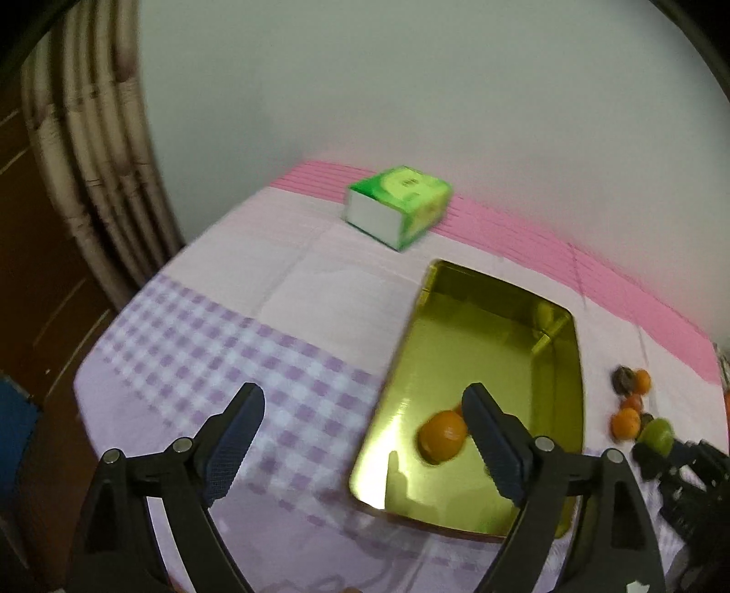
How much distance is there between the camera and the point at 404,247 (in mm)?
362

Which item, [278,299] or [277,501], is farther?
[278,299]

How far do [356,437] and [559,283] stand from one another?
365mm

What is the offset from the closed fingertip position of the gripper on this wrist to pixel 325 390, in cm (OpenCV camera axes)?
(-3.2, 3.4, 10.1)

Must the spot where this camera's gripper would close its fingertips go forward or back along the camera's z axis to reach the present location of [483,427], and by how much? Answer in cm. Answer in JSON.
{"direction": "back", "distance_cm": 4.3}

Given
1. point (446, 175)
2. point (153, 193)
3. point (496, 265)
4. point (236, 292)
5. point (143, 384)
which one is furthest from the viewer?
point (153, 193)

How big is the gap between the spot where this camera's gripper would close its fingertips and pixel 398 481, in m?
0.12

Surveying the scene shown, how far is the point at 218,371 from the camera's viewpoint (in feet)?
0.76

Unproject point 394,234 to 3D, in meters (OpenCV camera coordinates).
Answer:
(0.040, -0.096, 0.343)

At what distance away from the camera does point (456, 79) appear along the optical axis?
1.053 feet

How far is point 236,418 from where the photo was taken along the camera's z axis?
0.08 meters

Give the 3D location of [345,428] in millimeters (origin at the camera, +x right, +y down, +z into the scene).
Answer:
(-14, 95, 213)

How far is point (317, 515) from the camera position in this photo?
0.17 meters

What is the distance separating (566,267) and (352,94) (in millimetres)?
485

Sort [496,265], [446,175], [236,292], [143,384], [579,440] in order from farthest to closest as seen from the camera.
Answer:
[446,175], [496,265], [236,292], [143,384], [579,440]

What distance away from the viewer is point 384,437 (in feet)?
0.69

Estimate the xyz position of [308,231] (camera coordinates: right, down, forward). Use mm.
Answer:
(-76, -109, 373)

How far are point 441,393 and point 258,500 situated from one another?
0.18 metres

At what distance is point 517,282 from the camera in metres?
0.34

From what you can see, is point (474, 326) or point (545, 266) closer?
point (474, 326)

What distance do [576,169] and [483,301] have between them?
328 mm

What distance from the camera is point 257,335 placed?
26.0cm

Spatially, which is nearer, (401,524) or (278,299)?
(401,524)

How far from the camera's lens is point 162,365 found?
22.7cm

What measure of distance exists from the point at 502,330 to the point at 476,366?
0.200 feet

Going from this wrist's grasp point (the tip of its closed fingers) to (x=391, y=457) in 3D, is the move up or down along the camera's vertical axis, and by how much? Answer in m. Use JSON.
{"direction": "down", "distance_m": 0.081}

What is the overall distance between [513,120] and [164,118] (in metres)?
0.94
